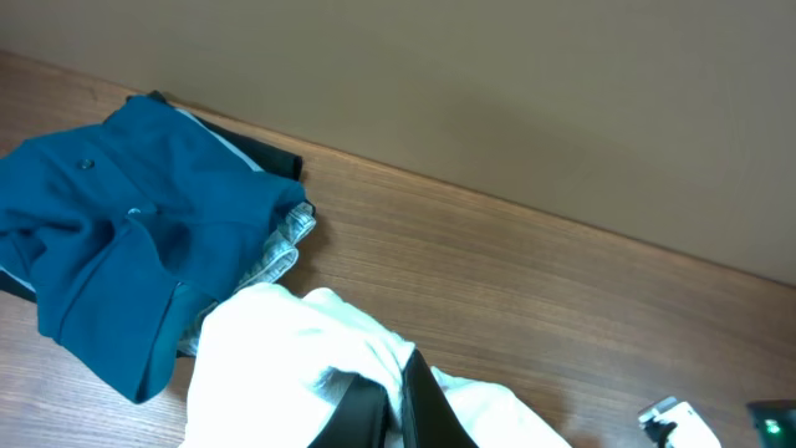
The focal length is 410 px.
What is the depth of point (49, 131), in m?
0.495
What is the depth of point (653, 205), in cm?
54.1
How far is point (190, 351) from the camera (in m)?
0.365
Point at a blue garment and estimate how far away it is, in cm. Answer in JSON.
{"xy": [139, 212], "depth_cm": 35.8}
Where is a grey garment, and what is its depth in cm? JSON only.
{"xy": [280, 253], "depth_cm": 41.1}
